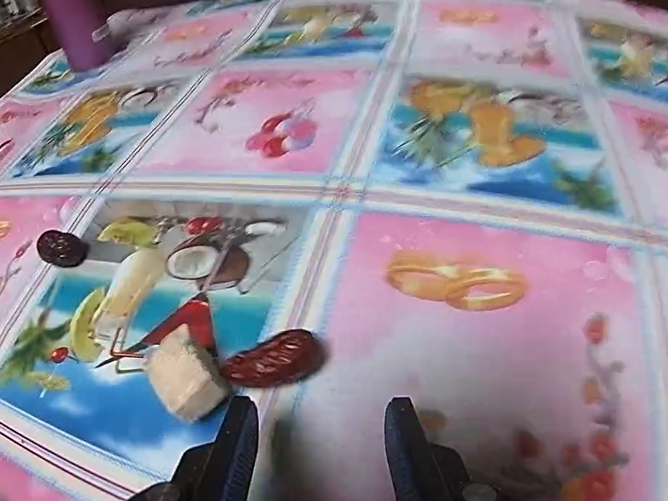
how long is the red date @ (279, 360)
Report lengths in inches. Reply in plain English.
The longest measurement of the red date @ (279, 360) is around 1.3 in.
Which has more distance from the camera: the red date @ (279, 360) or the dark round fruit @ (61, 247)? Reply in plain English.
When the dark round fruit @ (61, 247) and the red date @ (279, 360) are compared by camera distance, the farther is the dark round fruit.
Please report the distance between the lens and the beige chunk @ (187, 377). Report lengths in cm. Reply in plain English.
The range from the camera to the beige chunk @ (187, 377) is 13.0 cm.
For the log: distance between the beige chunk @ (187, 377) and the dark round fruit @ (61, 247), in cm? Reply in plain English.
The segment joining the beige chunk @ (187, 377) and the dark round fruit @ (61, 247) has a length of 12.1 cm.
